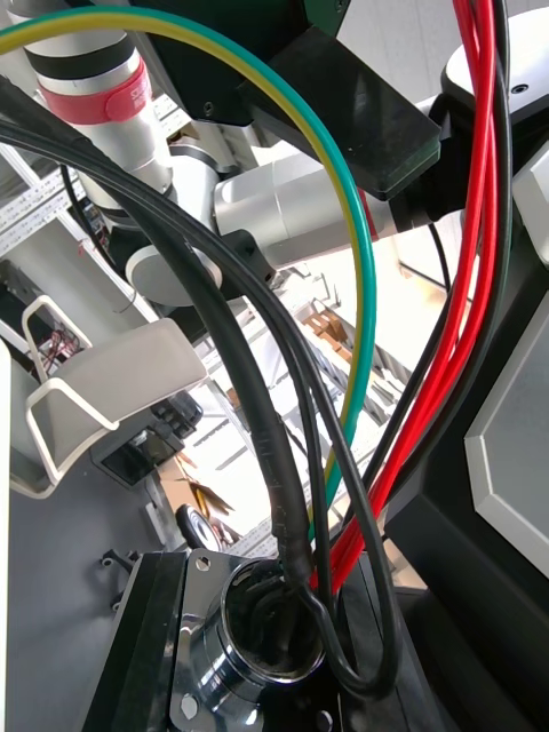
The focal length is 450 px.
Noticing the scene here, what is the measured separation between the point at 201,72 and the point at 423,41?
10.108 ft

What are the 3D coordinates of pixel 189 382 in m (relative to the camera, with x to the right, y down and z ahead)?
(-0.177, 0.040, 0.976)

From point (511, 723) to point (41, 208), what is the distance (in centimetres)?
149.1

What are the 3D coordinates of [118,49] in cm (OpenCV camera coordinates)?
(-8.9, -18.4, 25.9)

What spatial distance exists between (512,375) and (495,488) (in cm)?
4.3

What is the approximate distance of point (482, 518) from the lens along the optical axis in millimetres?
164

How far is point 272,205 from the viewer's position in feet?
1.186

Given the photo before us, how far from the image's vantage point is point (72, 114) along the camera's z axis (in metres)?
0.281

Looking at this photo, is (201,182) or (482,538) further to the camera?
(201,182)

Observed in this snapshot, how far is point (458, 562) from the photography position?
0.172 metres

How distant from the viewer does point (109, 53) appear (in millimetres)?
257

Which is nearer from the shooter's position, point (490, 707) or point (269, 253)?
point (490, 707)

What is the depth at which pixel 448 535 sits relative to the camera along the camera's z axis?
0.565 ft

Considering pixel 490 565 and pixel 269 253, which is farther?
pixel 269 253

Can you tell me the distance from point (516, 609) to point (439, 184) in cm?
29.2

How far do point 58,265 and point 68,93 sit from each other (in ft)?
4.517

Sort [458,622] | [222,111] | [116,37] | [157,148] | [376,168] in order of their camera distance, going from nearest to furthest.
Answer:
[376,168] < [222,111] < [458,622] < [116,37] < [157,148]

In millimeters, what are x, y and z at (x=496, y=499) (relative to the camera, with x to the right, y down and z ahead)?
(79, 48, 157)

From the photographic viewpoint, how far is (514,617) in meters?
0.151

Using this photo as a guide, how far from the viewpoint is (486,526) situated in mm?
162

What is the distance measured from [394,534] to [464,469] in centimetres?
5.8

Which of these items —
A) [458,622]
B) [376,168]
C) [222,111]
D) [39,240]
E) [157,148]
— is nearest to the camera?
[376,168]

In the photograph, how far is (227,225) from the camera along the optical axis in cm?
38.0
